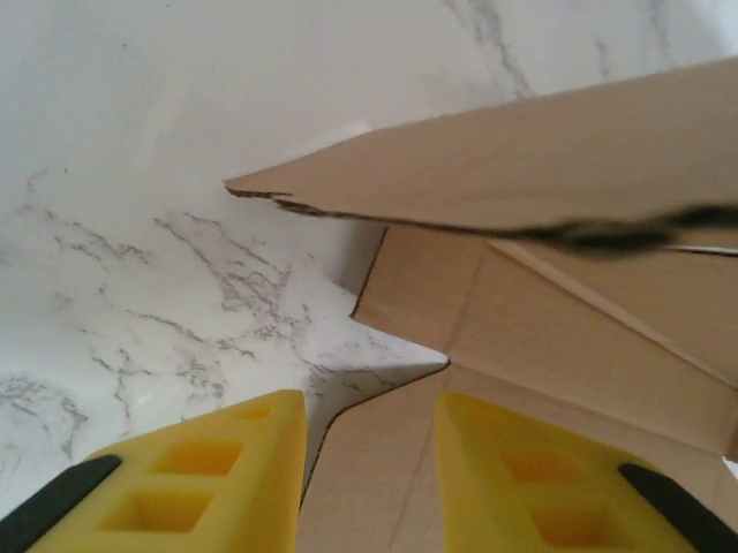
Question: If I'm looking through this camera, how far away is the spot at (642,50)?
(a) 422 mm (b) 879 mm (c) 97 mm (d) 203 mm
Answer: (d)

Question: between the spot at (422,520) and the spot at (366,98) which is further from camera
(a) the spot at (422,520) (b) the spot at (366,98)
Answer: (a)

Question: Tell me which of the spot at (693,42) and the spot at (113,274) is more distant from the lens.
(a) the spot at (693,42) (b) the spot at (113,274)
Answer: (a)

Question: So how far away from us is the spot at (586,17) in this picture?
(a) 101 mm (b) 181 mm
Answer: (b)

